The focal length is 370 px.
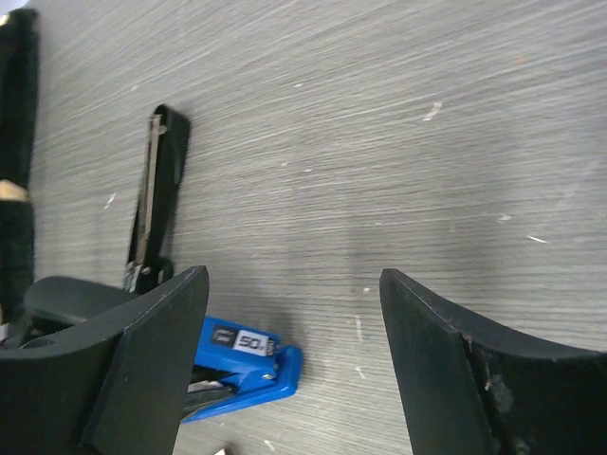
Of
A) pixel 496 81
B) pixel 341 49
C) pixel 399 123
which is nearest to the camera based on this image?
pixel 496 81

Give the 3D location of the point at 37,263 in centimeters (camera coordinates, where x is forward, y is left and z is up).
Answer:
(49.7, 35.2, -4.4)

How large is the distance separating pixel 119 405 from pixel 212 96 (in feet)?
0.951

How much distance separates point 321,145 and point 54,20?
0.496m

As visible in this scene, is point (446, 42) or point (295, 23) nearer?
point (446, 42)

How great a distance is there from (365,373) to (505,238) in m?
0.113

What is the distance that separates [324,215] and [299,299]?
0.198ft

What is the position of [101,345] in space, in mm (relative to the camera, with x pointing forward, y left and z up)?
(73, 39, -22)

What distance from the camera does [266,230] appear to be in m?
0.278

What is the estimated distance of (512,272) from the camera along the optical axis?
0.187 metres

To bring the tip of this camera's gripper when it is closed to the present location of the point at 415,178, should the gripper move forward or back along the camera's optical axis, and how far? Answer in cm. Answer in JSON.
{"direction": "forward", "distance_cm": 6.9}

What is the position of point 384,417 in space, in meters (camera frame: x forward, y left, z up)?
(0.220, -0.051, -0.110)

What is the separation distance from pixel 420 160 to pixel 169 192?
0.215 metres

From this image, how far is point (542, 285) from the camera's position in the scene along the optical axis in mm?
180

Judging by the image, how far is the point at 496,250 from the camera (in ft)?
0.629

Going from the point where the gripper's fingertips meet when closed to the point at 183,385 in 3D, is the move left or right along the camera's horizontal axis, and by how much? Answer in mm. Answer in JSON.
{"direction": "left", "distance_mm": 35}

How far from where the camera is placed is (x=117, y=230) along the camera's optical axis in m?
0.392

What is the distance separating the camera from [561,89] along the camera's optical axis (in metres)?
0.180

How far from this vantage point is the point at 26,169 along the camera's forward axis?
1.718 ft

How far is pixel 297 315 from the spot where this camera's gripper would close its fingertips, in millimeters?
116

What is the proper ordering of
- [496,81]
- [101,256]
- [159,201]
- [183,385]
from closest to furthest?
[183,385] → [496,81] → [159,201] → [101,256]

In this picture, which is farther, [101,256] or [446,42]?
[101,256]

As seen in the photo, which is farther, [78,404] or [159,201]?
[159,201]

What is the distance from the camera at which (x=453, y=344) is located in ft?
0.263

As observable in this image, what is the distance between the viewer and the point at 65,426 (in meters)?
0.063

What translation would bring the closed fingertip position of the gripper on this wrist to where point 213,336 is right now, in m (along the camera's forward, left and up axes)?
(0.070, 0.048, -0.044)

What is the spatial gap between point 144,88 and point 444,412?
1.308ft
